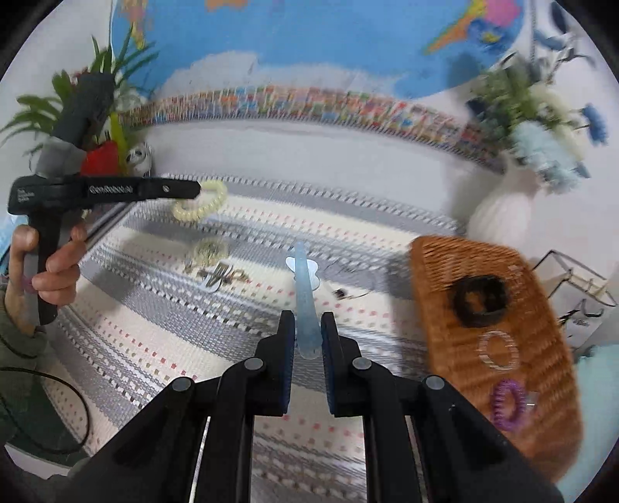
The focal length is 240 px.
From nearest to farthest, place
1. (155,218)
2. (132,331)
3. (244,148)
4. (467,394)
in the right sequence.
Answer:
(467,394)
(132,331)
(155,218)
(244,148)

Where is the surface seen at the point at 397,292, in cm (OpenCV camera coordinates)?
(10.3, 4.1, 26.2)

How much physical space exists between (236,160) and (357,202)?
0.24m

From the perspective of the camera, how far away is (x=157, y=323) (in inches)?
8.51

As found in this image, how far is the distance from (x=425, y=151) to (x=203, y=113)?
40.0 cm

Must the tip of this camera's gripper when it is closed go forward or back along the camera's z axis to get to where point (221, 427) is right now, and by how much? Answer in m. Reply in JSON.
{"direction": "back", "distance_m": 0.083}

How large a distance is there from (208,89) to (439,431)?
1.640 ft

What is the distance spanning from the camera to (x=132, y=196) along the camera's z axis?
12.3 centimetres

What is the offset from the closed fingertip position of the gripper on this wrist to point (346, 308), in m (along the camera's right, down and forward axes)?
(0.038, 0.018, 0.115)

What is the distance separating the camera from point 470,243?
22.9 centimetres

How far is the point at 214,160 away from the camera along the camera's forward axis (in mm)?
428

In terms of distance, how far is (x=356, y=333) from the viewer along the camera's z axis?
22.3 centimetres

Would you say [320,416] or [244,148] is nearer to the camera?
[320,416]

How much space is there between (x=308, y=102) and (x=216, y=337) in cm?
34.4

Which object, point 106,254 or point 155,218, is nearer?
point 106,254

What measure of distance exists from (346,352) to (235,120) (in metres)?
0.42

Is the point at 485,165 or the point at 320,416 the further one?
the point at 485,165

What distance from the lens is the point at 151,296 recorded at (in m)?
0.24

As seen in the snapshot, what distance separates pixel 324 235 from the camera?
32.8 centimetres

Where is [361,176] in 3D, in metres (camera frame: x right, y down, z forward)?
(0.087, -0.133, 0.372)

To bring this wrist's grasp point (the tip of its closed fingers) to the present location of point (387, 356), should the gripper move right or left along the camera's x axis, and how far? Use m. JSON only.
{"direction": "right", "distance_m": 0.074}

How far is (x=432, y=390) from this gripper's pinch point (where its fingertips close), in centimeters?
8.0

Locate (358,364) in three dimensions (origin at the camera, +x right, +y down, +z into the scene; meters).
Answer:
(0.017, 0.037, 0.076)

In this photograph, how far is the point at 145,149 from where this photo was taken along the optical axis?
432 mm

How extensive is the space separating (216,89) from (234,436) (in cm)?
46.6

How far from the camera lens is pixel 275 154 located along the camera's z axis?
1.276 ft

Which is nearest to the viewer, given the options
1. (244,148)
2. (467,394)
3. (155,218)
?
(467,394)
